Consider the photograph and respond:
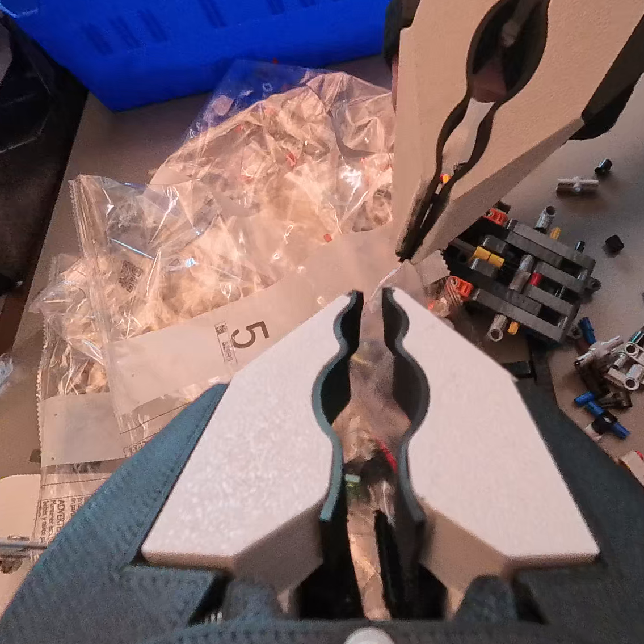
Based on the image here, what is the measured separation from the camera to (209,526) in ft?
0.223

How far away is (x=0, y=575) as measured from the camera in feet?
0.932

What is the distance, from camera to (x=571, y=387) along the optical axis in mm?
234

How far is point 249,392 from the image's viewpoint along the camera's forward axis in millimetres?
94

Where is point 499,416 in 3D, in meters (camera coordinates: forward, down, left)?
(0.082, 0.018, -0.034)

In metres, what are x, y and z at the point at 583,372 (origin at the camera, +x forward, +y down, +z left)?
(0.228, 0.028, -0.141)

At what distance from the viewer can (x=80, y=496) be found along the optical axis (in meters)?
0.266

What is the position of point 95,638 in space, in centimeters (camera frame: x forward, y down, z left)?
(5.6, 3.8, 2.6)

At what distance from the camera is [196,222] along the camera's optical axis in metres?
0.293

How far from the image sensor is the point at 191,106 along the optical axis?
0.419m

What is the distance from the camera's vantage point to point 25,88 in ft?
1.329

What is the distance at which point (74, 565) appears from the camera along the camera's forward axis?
6.5 centimetres
